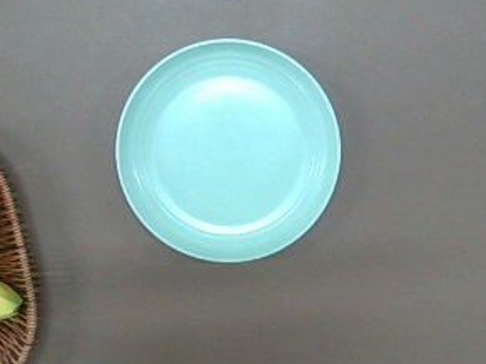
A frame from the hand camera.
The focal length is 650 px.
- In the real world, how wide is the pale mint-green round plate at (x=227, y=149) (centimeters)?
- Around 19.7 cm across.
